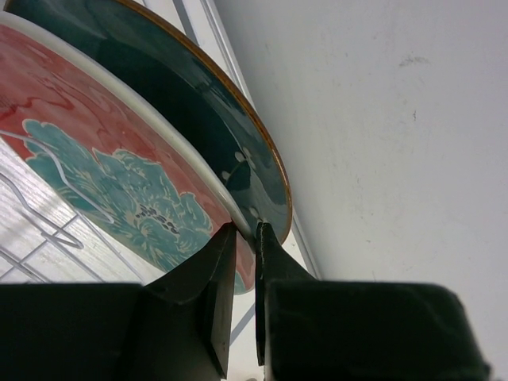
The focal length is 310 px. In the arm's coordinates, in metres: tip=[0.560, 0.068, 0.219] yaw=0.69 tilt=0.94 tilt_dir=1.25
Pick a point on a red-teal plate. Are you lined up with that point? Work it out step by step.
Red-teal plate: at (95, 159)
Where the gripper would land if lowered vertically: (180, 199)
Error right in the picture: about -0.014 m
Error up in the picture: about 0.013 m
Picture right, in the arm's axes = (cos(yaw), sin(yaw)) = (cos(0.69), sin(0.69)) = (0.771, 0.637)
Picture up, in the arm's axes = (-sin(yaw), cos(yaw)) = (-0.637, 0.771)
Move = error right * picture right + error up * picture up = -0.014 * (0.771, 0.637) + 0.013 * (-0.637, 0.771) = (-0.019, 0.001) m
Target = tip + move = (0.560, 0.068) + (-0.019, 0.001) = (0.541, 0.069) m
Distance to move = sqrt((-0.019)^2 + 0.001^2) = 0.019 m
Lined up (within 0.02 m)? 0.019 < 0.02, so yes
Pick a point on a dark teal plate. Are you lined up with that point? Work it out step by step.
Dark teal plate: at (199, 104)
Where the gripper would land if lowered vertically: (180, 199)
Error right in the picture: about -0.007 m (measured in the arm's xy plane; from this camera angle, the point appears right of the landing spot)
Error up in the picture: about 0.058 m
Picture right, in the arm's axes = (cos(yaw), sin(yaw)) = (cos(0.69), sin(0.69)) = (0.771, 0.637)
Picture up, in the arm's axes = (-sin(yaw), cos(yaw)) = (-0.637, 0.771)
Move = error right * picture right + error up * picture up = -0.007 * (0.771, 0.637) + 0.058 * (-0.637, 0.771) = (-0.042, 0.040) m
Target = tip + move = (0.560, 0.068) + (-0.042, 0.040) = (0.518, 0.108) m
Distance to move = sqrt((-0.042)^2 + 0.040^2) = 0.058 m
Lined up (within 0.02 m)? 0.058 >= 0.02, so no
